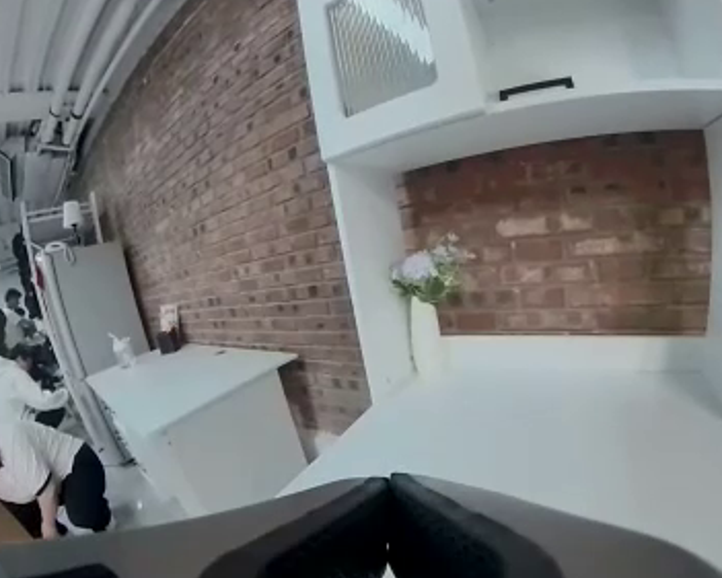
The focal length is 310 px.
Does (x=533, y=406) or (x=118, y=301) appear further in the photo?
(x=118, y=301)

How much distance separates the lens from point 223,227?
4.075 ft

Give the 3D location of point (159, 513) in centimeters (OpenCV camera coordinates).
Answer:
(-110.7, 115.1, 128.2)

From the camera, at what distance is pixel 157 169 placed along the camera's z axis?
4.832 ft

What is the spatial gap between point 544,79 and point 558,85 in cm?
3.2

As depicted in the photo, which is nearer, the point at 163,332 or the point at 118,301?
the point at 163,332

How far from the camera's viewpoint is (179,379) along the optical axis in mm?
1087

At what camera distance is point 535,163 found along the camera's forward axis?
23.48 inches

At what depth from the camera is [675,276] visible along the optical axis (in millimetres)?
470

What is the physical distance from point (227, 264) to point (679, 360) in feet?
4.877

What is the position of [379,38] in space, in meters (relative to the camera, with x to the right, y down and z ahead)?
(0.021, -0.406, 0.436)

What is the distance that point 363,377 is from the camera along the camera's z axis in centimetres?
100.9

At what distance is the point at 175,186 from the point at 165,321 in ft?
2.462

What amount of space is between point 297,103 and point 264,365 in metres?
0.874

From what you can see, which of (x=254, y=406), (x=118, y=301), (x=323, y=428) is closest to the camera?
(x=254, y=406)

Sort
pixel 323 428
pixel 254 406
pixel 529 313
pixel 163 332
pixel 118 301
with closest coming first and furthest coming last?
pixel 529 313
pixel 254 406
pixel 323 428
pixel 163 332
pixel 118 301

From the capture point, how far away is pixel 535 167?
1.963 ft

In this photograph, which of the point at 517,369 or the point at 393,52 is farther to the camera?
the point at 517,369

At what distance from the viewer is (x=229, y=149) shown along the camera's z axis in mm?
1124

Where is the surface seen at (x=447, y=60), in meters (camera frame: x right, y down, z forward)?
(0.114, -0.328, 0.384)

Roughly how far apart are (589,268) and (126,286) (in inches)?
95.58

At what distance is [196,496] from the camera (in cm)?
77.9

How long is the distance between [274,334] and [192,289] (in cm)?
61.7
